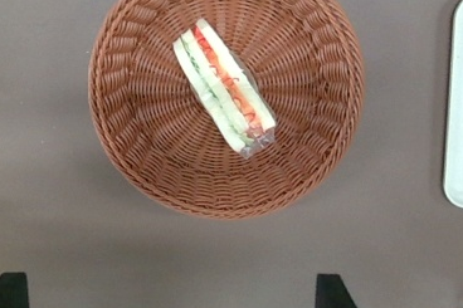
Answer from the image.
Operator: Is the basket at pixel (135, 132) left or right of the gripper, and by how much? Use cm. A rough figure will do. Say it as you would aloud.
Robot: left: seven centimetres
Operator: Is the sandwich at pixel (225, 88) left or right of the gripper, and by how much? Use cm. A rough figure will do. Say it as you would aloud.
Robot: right: three centimetres
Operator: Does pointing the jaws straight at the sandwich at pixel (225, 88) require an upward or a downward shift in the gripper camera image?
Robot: up
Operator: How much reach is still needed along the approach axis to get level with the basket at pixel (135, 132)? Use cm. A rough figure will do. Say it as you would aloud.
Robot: forty-one centimetres
